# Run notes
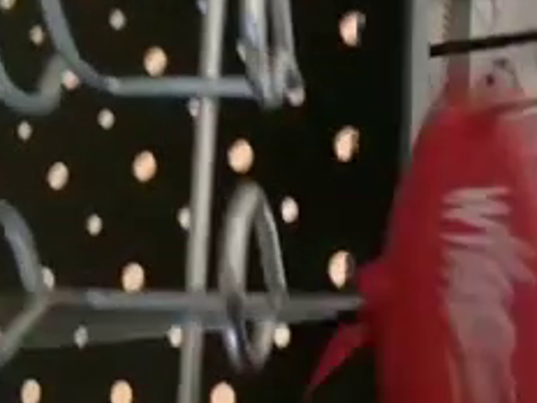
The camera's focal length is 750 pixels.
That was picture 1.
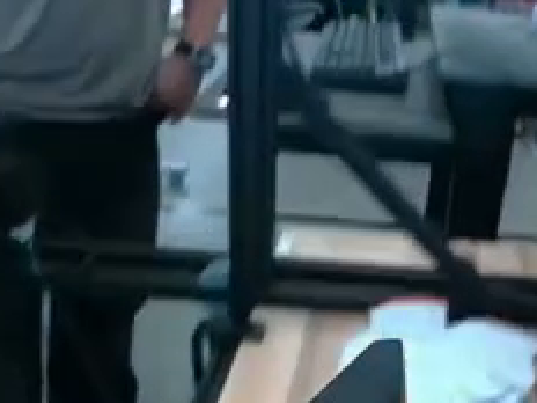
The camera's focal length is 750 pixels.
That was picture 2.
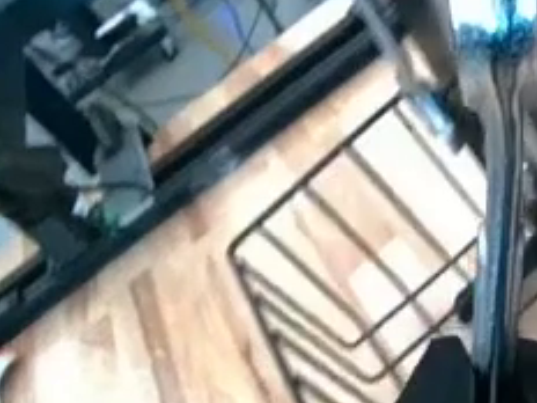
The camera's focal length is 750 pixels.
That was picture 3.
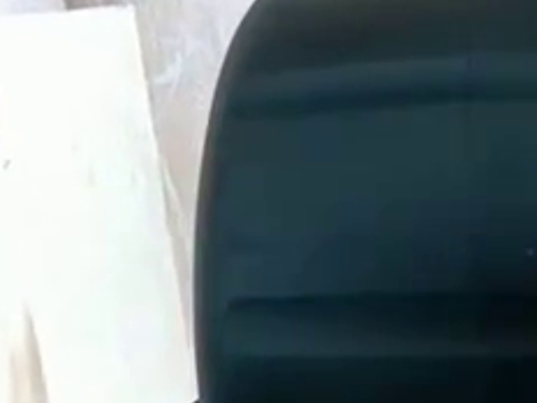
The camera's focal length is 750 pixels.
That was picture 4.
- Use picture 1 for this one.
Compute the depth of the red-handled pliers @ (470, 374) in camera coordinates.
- 7.8 centimeters, roughly.
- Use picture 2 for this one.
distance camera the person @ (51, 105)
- It's about 109.2 centimeters away.
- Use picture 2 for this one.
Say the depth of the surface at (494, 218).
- Looks like 102.0 centimeters.
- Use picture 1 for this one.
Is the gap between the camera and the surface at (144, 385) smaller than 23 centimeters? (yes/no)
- Yes.
